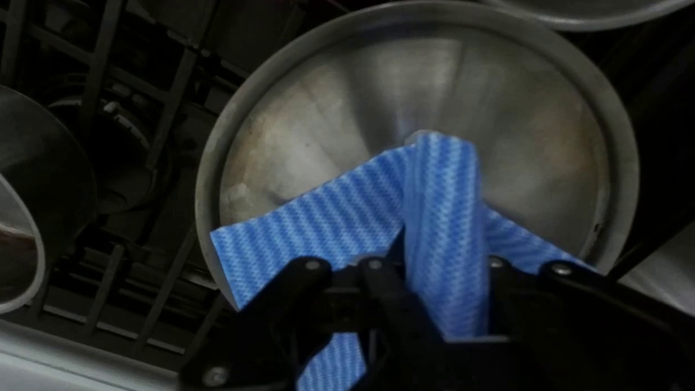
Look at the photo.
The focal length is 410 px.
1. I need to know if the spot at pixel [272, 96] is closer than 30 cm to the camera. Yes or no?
yes
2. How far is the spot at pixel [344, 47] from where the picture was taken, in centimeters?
Depth: 16.4 cm.
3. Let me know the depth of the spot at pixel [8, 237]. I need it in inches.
Close to 13.1 in.
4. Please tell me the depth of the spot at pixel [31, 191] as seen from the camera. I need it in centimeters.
Estimated at 24.0 cm.
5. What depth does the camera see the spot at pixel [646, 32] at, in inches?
Depth: 10.7 in.
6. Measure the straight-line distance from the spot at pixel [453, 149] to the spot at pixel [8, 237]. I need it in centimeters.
Roughly 37.1 cm.
